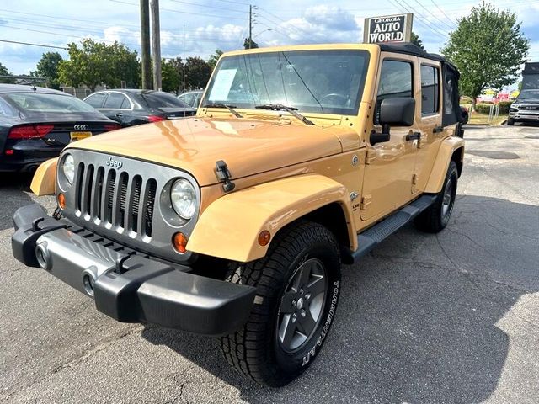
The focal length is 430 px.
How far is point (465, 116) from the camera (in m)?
6.018
